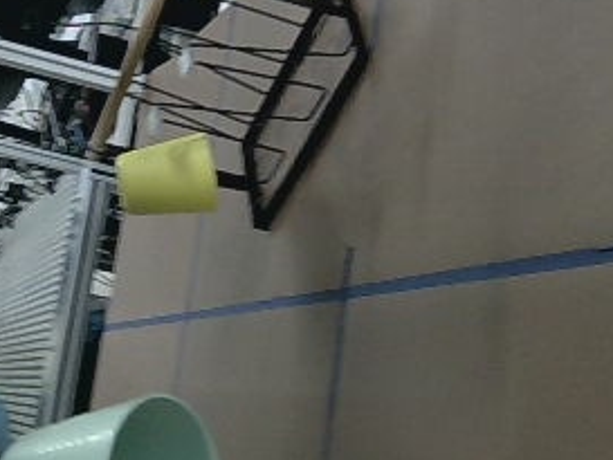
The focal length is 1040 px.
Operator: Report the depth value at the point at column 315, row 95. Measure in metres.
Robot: 0.979 metres
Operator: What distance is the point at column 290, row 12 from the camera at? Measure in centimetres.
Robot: 108.7 centimetres
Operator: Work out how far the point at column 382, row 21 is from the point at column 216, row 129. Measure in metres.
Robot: 0.404 metres
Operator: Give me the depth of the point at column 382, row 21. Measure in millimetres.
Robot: 883 millimetres
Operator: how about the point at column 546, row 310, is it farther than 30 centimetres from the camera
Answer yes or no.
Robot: yes
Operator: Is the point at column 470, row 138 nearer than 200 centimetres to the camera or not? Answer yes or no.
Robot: yes
